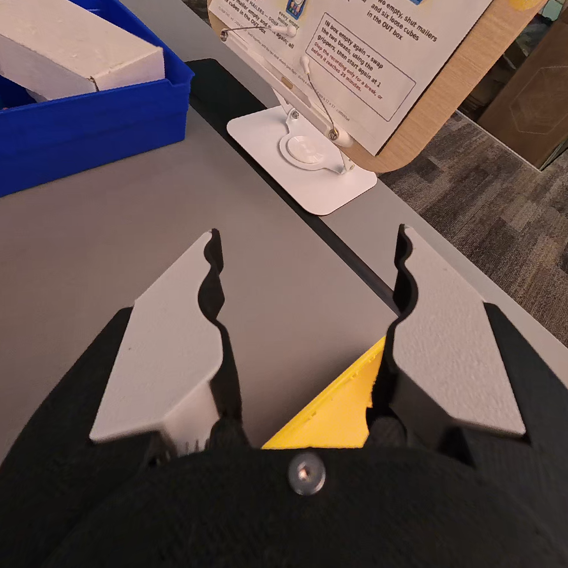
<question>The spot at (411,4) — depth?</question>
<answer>24.2 cm</answer>
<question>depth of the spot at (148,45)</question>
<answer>36.1 cm</answer>
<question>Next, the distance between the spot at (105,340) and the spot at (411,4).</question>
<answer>34.1 cm</answer>
